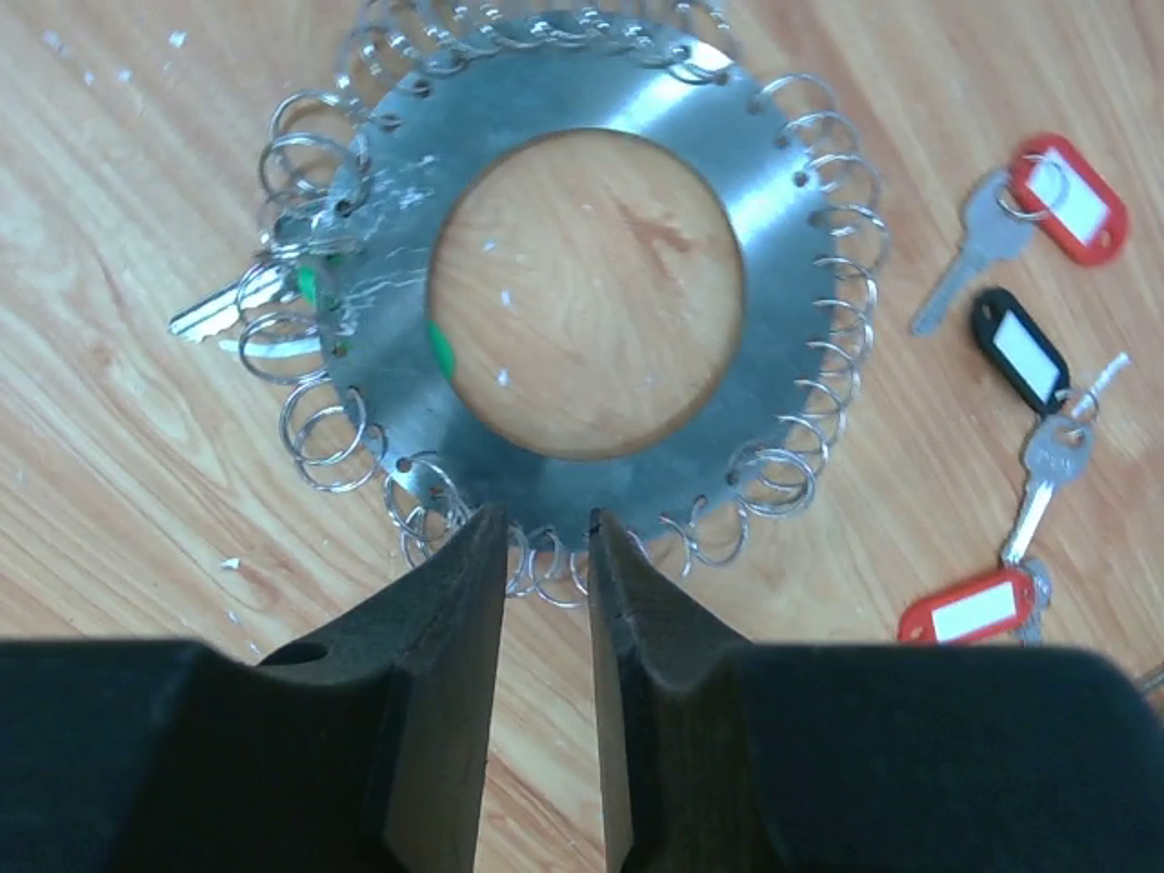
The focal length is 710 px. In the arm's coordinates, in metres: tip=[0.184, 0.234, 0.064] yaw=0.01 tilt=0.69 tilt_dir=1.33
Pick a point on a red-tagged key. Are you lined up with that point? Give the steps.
Red-tagged key: at (1084, 222)
Spot straight below the gripper: (517, 466)
Gap right in the image ≈ 0.173 m
Gap up in the image ≈ 0.068 m
Image right, in the arm's axes = (cos(yaw), sin(yaw)) = (cos(0.01), sin(0.01)) = (1.000, 0.010)
Image up, in the arm's axes = (-sin(yaw), cos(yaw)) = (-0.010, 1.000)
Move = gap right · image right + gap up · image up = 0.173 · (1.000, 0.010) + 0.068 · (-0.010, 1.000) = (0.172, 0.070) m
Target = tip + move = (0.184, 0.234) + (0.172, 0.070) = (0.356, 0.304) m
Length of the move = √(0.172² + 0.070²) = 0.186 m
Lined up (within 0.02 m)? 0.186 ≥ 0.02, so no
